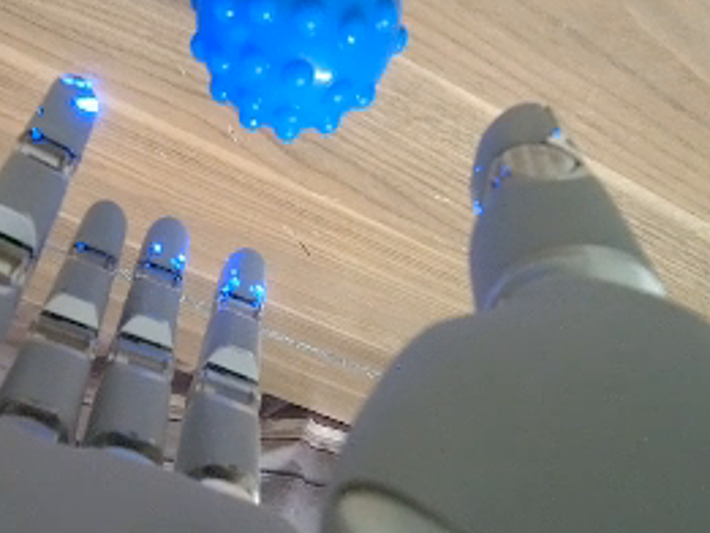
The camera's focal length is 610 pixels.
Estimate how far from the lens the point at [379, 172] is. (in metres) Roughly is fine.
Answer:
0.31 m
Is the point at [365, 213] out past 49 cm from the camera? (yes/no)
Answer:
No
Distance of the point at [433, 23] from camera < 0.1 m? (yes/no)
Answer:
No
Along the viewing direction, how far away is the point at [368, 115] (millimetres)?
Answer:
269 mm
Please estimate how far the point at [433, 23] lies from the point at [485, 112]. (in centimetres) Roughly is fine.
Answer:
5 cm
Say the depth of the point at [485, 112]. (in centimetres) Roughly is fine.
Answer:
26 cm
